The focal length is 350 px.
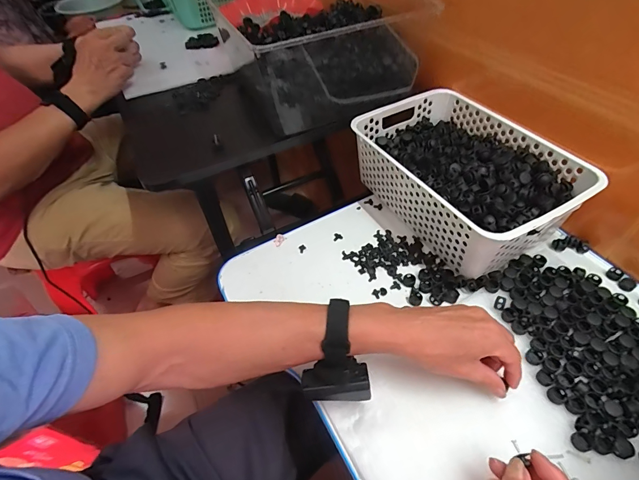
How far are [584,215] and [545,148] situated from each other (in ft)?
0.423

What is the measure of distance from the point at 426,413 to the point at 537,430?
10.9 cm

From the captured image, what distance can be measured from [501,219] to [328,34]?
0.319 metres

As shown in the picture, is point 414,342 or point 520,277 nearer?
point 414,342

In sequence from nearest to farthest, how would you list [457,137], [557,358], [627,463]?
[627,463] → [557,358] → [457,137]

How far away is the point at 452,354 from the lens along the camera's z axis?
1.092 ft

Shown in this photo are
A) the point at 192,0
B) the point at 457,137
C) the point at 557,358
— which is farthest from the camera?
the point at 192,0

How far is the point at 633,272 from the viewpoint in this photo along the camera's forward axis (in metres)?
0.482

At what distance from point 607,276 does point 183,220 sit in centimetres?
70.9

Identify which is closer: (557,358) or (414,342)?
(414,342)

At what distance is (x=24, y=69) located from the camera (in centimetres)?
82.7

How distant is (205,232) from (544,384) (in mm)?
613

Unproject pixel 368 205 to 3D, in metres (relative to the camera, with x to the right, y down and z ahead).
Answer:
(0.083, -0.058, 0.598)

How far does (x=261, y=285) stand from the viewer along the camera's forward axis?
506 mm

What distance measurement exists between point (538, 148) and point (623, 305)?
232 millimetres

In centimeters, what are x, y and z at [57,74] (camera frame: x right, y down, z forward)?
(-58.6, -37.1, 79.0)

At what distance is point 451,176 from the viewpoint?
0.467 metres

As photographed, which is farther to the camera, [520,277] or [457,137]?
[457,137]

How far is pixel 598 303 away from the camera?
433 mm

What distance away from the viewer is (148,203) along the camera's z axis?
724 millimetres

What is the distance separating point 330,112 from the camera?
0.583m

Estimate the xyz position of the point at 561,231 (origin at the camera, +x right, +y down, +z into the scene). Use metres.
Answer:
(0.363, -0.012, 0.529)

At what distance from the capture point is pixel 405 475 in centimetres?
34.4
